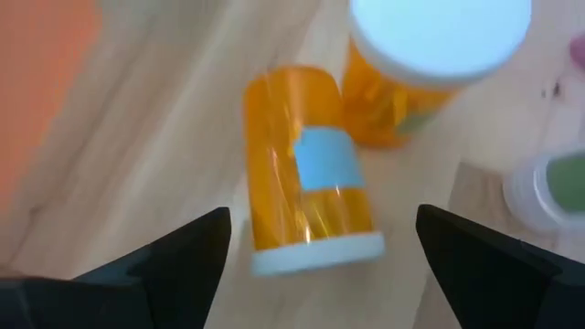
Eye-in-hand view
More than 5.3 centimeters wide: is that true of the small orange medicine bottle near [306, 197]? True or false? False.
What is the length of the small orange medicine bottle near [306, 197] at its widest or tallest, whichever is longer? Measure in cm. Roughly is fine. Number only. 7
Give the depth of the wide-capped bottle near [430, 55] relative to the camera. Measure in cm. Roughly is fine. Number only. 7
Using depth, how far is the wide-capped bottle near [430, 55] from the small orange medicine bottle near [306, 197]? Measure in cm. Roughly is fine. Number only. 5
